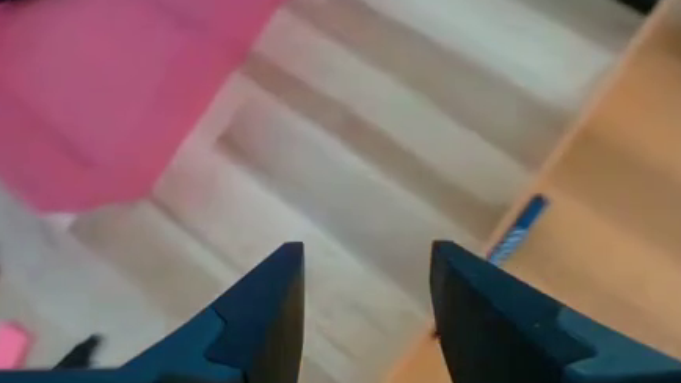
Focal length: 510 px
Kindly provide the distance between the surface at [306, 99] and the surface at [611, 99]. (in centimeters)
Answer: Approximately 15.6cm.
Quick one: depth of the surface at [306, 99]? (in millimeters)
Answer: Approximately 280mm.
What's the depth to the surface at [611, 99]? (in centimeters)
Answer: Approximately 25.9cm.
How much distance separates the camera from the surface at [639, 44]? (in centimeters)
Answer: Approximately 25.5cm.
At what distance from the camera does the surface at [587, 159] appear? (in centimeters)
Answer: Approximately 25.9cm.
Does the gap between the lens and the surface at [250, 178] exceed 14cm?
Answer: Yes.
